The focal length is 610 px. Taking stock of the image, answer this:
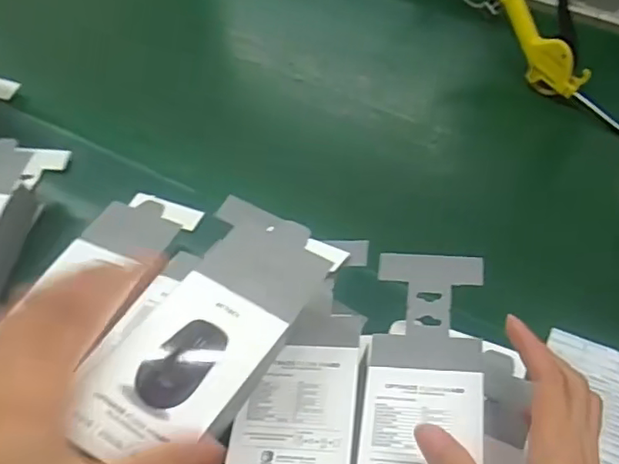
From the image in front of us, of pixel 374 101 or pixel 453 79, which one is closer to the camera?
pixel 374 101

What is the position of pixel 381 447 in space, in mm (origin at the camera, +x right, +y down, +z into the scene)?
(40, 120, 332)

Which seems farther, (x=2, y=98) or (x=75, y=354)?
(x=2, y=98)

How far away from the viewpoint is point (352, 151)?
0.624 metres

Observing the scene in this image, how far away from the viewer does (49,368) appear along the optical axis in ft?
0.895

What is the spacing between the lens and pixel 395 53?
2.699 ft

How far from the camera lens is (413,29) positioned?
2.624ft

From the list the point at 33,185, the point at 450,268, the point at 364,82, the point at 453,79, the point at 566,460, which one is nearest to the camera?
the point at 566,460

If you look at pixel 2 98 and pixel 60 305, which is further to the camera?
pixel 2 98

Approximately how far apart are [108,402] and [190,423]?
42 mm

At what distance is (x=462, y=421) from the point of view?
0.334 meters

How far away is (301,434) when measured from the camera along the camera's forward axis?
0.346m

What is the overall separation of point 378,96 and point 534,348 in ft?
1.269

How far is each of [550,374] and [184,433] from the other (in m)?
0.188

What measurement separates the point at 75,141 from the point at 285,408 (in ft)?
1.298

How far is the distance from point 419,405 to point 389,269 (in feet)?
0.319

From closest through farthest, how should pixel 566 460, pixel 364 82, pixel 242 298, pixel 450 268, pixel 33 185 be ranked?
pixel 566 460 → pixel 242 298 → pixel 450 268 → pixel 33 185 → pixel 364 82

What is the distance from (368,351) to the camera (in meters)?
0.374

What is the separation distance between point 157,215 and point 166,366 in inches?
8.27

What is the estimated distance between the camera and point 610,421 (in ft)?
1.353

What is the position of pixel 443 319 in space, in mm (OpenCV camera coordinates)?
(85, 56, 380)

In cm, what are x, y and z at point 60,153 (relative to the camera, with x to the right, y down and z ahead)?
(-22.9, -7.1, 60.9)

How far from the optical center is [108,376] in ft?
1.060
